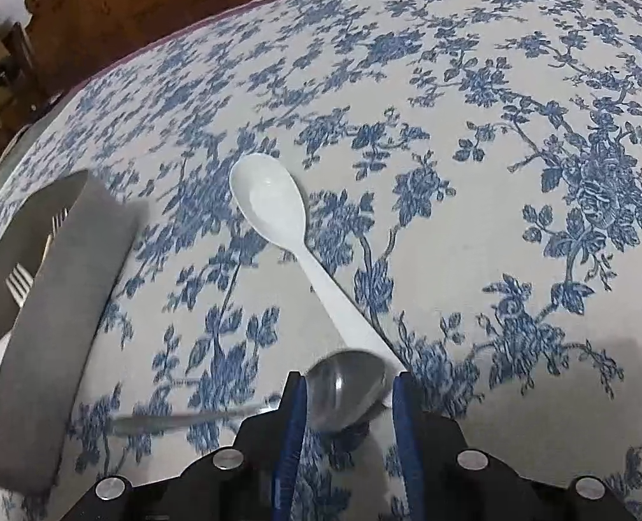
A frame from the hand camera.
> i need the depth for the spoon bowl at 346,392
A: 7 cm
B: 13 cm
B
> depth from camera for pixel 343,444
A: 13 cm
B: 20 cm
A
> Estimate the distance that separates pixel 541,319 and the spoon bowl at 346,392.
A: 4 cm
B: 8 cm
B
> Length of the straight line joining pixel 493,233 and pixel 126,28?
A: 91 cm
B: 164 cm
B
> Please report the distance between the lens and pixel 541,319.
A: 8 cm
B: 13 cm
B
